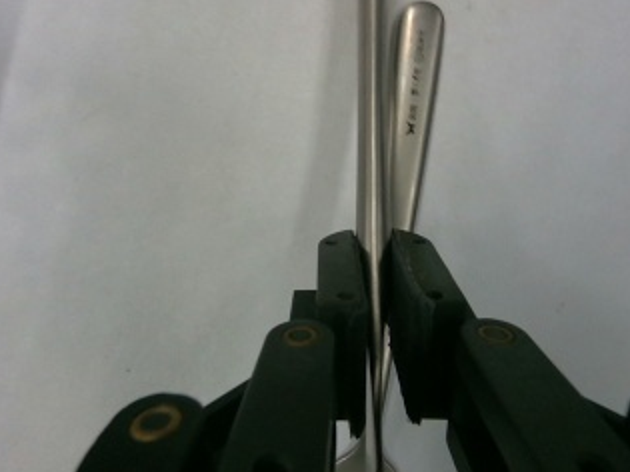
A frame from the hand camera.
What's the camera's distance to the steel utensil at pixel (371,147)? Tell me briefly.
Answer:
It's 0.119 m away.
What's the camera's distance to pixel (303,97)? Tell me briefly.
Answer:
It's 0.128 m away.
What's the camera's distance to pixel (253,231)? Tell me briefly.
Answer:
It's 0.131 m away.
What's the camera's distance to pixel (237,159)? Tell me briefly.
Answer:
It's 0.130 m away.
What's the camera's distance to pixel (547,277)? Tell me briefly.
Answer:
It's 0.122 m away.
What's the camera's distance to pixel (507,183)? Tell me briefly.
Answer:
It's 0.122 m away.
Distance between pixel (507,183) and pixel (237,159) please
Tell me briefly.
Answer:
That's roughly 0.079 m.
